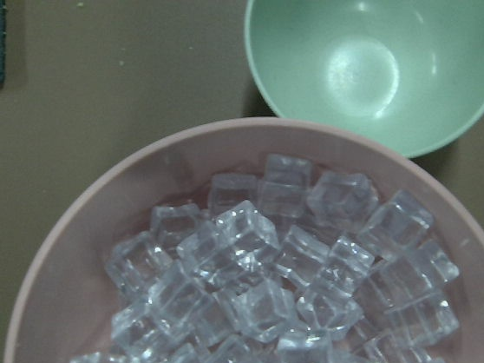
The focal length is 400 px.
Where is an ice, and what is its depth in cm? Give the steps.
Pixel: (342, 200)
Endpoints: (318, 180), (369, 215)
Size in pixels = √((369 - 318)² + (215 - 180)²) = 62 px
Physical size ≈ 2.9 cm
Distance from the camera = focal length · physical size / size in pixels = 400 · 2.9 / 62 = 18.7 cm
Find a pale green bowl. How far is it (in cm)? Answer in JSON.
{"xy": [402, 73], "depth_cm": 25.5}
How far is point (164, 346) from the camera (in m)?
0.185
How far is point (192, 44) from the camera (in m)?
0.265
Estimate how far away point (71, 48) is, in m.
0.265
